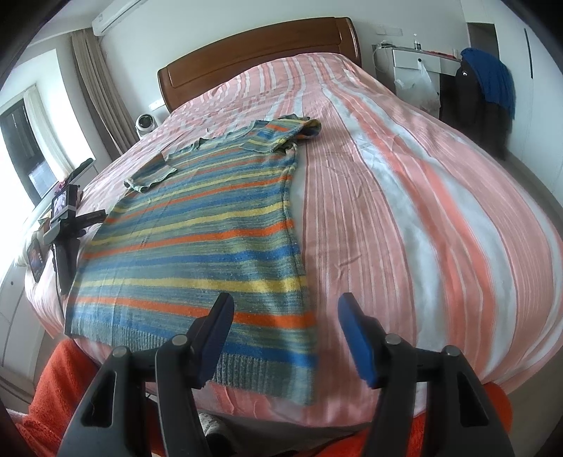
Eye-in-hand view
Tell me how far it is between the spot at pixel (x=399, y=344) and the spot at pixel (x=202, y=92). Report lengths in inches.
Best guess: 82.0 inches.

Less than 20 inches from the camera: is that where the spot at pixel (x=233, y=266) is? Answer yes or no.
Yes

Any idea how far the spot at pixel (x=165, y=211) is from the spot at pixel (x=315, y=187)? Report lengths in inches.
They're about 8.4 inches apart.

